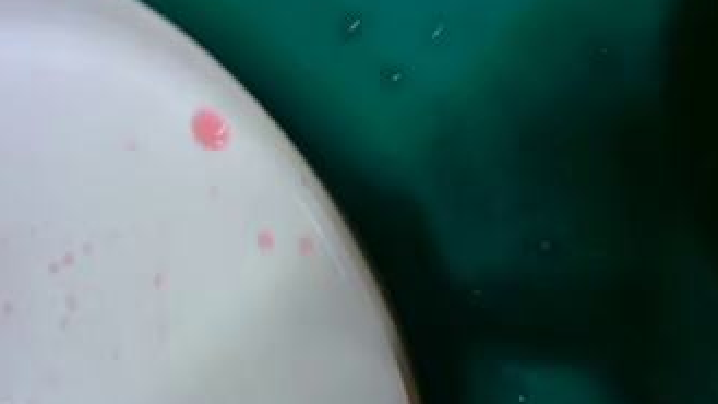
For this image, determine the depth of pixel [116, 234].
~0.138 m
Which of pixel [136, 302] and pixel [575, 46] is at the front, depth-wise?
Pixel [575, 46]
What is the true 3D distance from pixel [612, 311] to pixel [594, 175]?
~0.021 m
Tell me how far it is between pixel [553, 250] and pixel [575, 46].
~0.031 m
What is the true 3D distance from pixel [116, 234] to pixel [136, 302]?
~0.013 m
